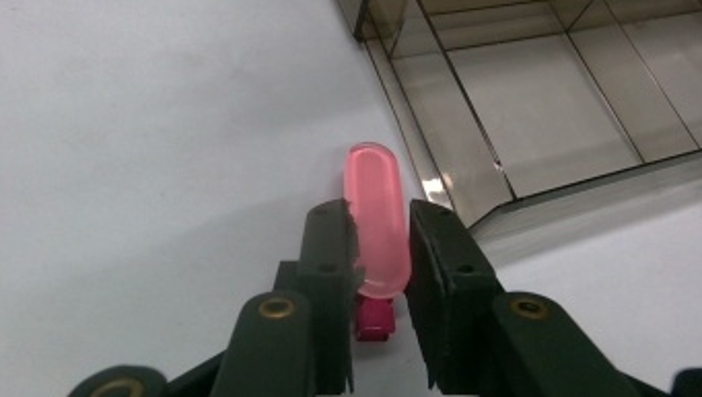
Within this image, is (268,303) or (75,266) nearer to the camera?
(268,303)

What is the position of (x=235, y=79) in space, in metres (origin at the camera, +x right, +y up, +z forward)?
(-0.036, 0.037, 0.139)

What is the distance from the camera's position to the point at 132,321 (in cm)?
10.4

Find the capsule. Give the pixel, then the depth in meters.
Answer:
[377, 214], 0.096 meters

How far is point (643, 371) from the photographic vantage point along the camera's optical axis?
0.122m

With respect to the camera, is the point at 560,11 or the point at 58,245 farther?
the point at 560,11

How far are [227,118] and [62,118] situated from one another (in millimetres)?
45

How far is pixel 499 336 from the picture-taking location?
0.066m

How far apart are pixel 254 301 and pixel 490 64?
12.8cm

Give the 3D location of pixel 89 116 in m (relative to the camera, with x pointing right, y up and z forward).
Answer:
(-0.075, 0.023, 0.125)

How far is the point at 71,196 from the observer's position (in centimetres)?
11.4

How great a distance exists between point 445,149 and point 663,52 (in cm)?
10.9

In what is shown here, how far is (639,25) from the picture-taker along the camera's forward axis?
0.602ft

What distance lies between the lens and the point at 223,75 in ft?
0.456

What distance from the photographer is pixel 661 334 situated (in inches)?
5.03

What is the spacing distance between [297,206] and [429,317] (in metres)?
0.056

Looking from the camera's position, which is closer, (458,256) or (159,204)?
(458,256)

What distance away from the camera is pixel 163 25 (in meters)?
0.143
